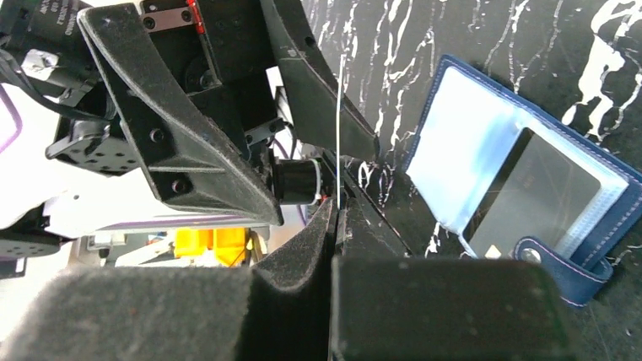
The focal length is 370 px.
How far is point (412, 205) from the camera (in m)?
0.319
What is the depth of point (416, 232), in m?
0.313
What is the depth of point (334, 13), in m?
0.496
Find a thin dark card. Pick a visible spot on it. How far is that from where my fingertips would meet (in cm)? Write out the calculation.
Where the fingertips would meet: pixel (338, 205), depth ≈ 14.9 cm
Thin dark card: pixel (542, 191), depth ≈ 19.1 cm
Forward = object depth − fingertip depth = 19.1 − 14.9 = 4.2 cm
Right of the fingertips ≈ 10.5 cm
Down from the fingertips ≈ -0.2 cm
Distance = √(forward² + right² + down²) = √(4.2² + 10.5² + (-0.2)²) = 11.3 cm
